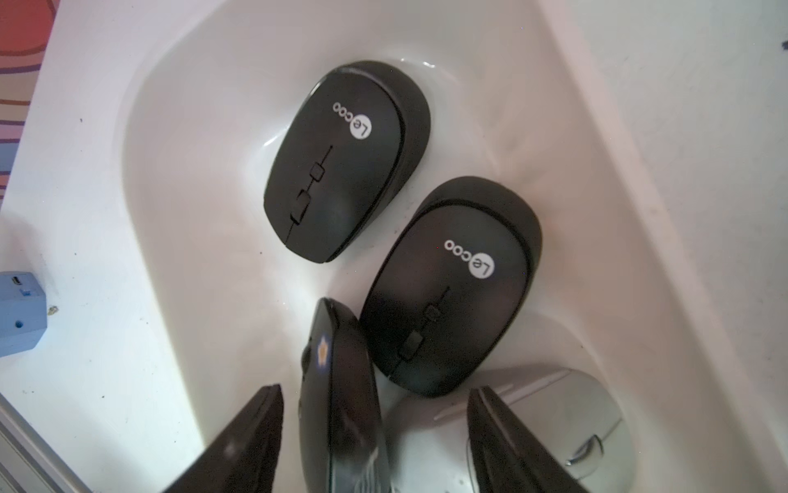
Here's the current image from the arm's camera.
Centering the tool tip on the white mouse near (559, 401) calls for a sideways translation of 6.8 cm right.
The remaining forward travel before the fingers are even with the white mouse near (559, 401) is 0.8 cm.
